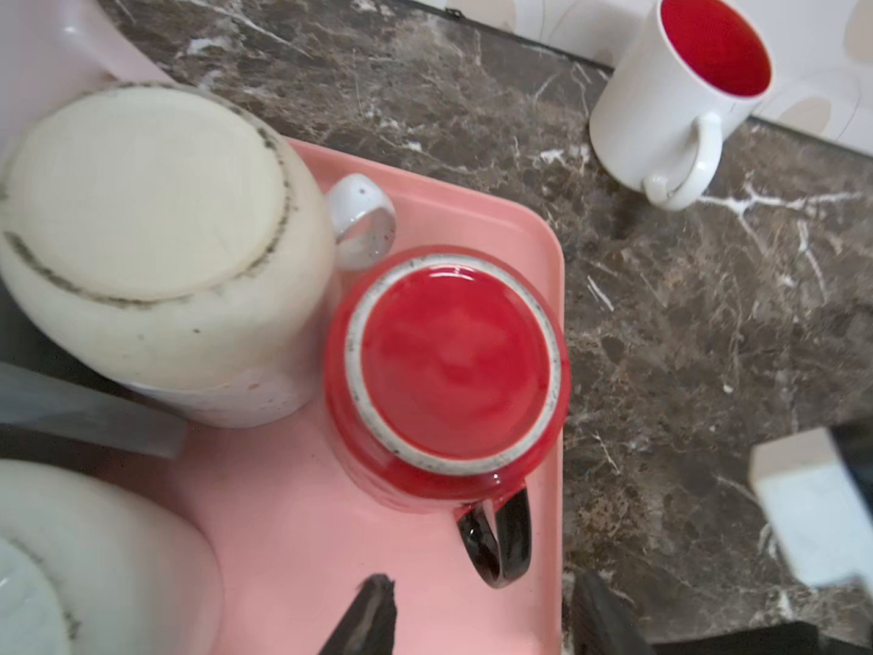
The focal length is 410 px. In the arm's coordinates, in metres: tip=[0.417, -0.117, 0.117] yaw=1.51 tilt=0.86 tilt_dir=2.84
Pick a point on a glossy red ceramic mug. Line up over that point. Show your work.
Glossy red ceramic mug: at (453, 362)
Where the gripper would land: (418, 568)
Offset right in the image: about -0.003 m
Offset up in the image: about 0.062 m
Image right, in the arm's axes = (cos(yaw), sin(yaw)) = (cos(1.51), sin(1.51)) = (0.061, 0.998)
Image up, in the arm's axes = (-sin(yaw), cos(yaw)) = (-0.998, 0.061)
Move = offset right * image right + offset up * image up = -0.003 * (0.061, 0.998) + 0.062 * (-0.998, 0.061) = (-0.062, 0.001) m
New position = tip + move = (0.417, -0.117) + (-0.062, 0.001) = (0.355, -0.116) m
Distance to move = sqrt((-0.062)^2 + 0.001^2) = 0.062 m
Already lined up (within 0.02 m)? 0.062 >= 0.02, so no
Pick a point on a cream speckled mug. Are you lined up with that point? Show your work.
Cream speckled mug: at (149, 209)
Where the gripper would land: (418, 568)
Offset right in the image: about -0.088 m
Offset up in the image: about 0.089 m
Image right, in the arm's axes = (cos(yaw), sin(yaw)) = (cos(1.51), sin(1.51)) = (0.061, 0.998)
Image up, in the arm's axes = (-sin(yaw), cos(yaw)) = (-0.998, 0.061)
Move = offset right * image right + offset up * image up = -0.088 * (0.061, 0.998) + 0.089 * (-0.998, 0.061) = (-0.094, -0.082) m
New position = tip + move = (0.417, -0.117) + (-0.094, -0.082) = (0.323, -0.199) m
Distance to move = sqrt((-0.094)^2 + (-0.082)^2) = 0.125 m
Lined up (within 0.02 m)? 0.125 >= 0.02, so no
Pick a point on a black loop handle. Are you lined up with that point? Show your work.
Black loop handle: at (498, 539)
Where the gripper would land: (418, 568)
Offset right in the image: about 0.022 m
Offset up in the image: about 0.011 m
Image right, in the arm's axes = (cos(yaw), sin(yaw)) = (cos(1.51), sin(1.51)) = (0.061, 0.998)
Image up, in the arm's axes = (-sin(yaw), cos(yaw)) = (-0.998, 0.061)
Move = offset right * image right + offset up * image up = 0.022 * (0.061, 0.998) + 0.011 * (-0.998, 0.061) = (-0.010, 0.023) m
New position = tip + move = (0.417, -0.117) + (-0.010, 0.023) = (0.407, -0.094) m
Distance to move = sqrt((-0.010)^2 + 0.023^2) = 0.025 m
Lined up (within 0.02 m)? 0.025 >= 0.02, so no
